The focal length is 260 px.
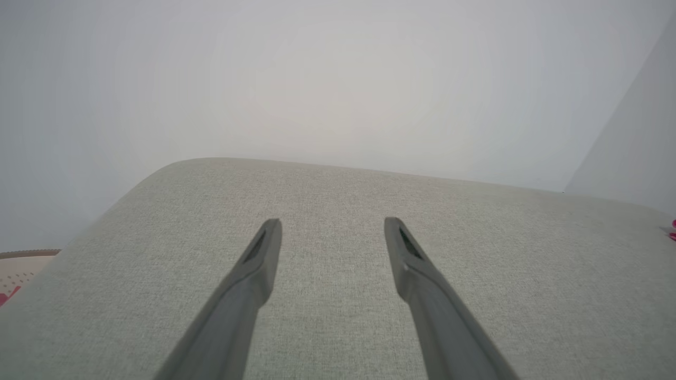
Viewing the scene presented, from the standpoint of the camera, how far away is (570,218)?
1.285 feet

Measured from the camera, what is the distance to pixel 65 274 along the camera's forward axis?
0.24 m

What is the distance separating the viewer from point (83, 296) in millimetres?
215

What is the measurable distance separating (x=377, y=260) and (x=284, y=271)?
0.10 m

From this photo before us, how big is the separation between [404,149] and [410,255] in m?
0.60

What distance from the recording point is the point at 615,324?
9.22 inches

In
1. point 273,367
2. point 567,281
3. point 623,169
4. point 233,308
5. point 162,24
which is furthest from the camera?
point 623,169

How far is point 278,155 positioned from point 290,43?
0.26 metres

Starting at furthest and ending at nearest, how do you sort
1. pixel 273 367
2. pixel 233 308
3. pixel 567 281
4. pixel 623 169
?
pixel 623 169
pixel 567 281
pixel 273 367
pixel 233 308

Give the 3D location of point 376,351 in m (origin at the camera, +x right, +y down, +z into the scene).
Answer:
(0.031, 0.131, 0.199)

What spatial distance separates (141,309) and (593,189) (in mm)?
1152

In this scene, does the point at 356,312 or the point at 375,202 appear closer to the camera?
the point at 356,312

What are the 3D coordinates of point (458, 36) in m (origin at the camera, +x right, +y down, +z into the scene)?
(0.250, -0.304, 0.525)

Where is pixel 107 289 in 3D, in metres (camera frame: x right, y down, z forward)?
(-0.205, 0.095, 0.223)

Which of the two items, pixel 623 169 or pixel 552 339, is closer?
pixel 552 339

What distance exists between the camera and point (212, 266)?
25.0 cm

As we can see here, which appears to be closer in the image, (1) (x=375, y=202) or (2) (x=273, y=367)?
(2) (x=273, y=367)

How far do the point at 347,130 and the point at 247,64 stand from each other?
26.1 cm

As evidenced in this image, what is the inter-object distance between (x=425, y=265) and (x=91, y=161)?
0.88 m

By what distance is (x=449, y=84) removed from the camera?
57.7 centimetres

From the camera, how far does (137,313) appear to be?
205mm

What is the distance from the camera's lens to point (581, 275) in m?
0.28

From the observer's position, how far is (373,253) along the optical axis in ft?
0.92
